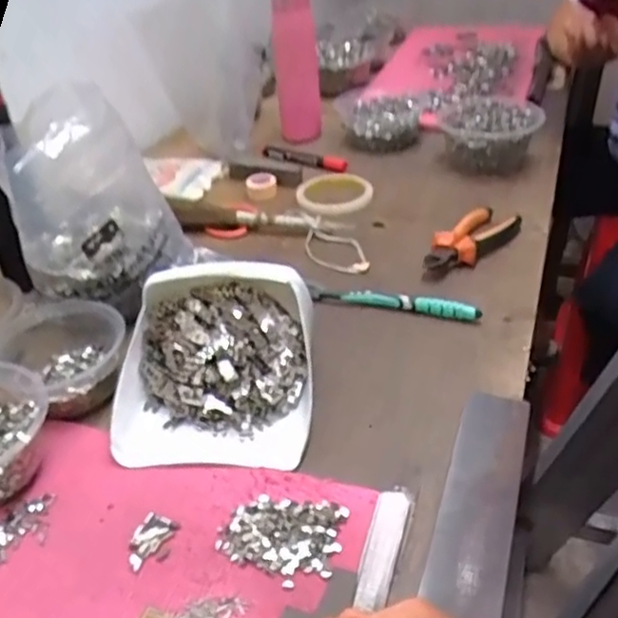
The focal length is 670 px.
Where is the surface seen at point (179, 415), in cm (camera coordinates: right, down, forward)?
(-10.4, 8.5, 52.9)

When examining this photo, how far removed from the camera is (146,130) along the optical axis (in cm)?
104.0

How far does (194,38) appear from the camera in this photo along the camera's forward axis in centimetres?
93.5

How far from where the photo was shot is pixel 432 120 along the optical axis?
40.72 inches

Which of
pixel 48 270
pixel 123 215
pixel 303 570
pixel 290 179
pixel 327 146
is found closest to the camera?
pixel 303 570

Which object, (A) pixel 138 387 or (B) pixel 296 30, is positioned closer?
(A) pixel 138 387

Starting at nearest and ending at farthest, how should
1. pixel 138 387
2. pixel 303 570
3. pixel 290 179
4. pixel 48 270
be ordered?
pixel 303 570, pixel 138 387, pixel 48 270, pixel 290 179

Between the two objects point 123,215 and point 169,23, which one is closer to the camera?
point 123,215

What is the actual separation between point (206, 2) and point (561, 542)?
100.8 centimetres

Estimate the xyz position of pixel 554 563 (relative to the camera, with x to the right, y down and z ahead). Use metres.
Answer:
(0.422, 0.437, 1.141)

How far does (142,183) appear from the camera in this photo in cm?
65.2

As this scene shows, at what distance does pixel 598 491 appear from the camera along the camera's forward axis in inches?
37.51

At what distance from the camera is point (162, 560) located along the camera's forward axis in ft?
1.405

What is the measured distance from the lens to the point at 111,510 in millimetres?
464

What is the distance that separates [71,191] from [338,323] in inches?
11.74

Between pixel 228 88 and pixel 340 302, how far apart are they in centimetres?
47.4

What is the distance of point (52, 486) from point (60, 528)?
0.039 meters

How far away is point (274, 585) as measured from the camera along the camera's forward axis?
0.405m

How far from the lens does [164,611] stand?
400mm

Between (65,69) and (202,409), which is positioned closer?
(202,409)

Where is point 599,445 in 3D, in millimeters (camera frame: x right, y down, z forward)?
(385, 181, 885)

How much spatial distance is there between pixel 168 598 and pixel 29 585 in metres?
0.093

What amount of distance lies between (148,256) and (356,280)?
22.6cm
